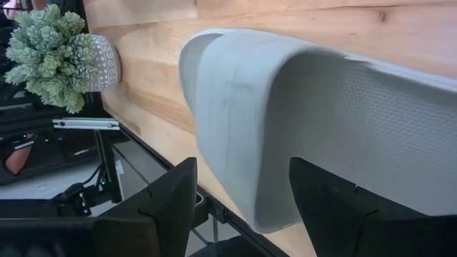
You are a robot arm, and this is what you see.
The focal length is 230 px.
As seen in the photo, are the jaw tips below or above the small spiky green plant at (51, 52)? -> Below.
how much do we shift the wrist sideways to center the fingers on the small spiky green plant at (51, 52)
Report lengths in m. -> Left 0.248 metres.
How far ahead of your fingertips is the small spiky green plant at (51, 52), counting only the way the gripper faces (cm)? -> 23.0 centimetres.
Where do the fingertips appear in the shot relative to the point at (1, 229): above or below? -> Above.
